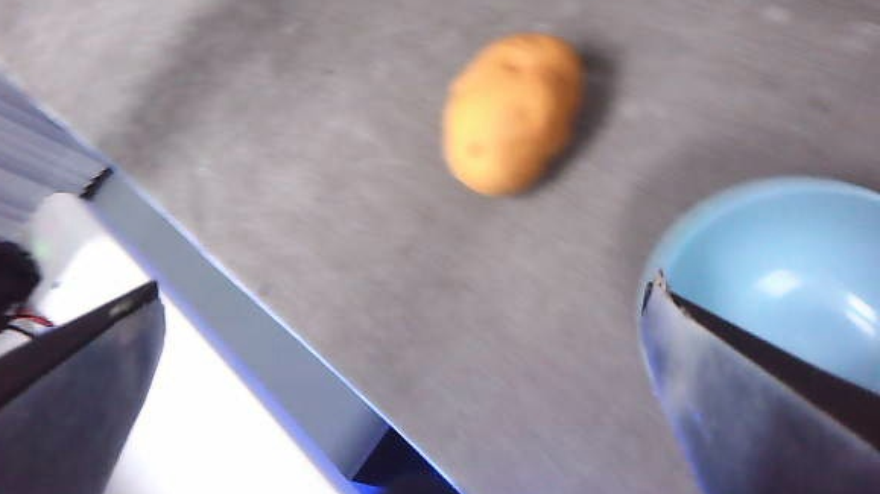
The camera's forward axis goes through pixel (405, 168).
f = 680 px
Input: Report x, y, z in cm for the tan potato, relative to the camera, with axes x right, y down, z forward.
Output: 5.5, -3.4, 35.3
